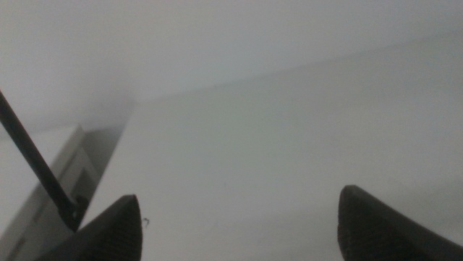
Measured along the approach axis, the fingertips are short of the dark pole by 0.263 m.
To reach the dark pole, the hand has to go left.
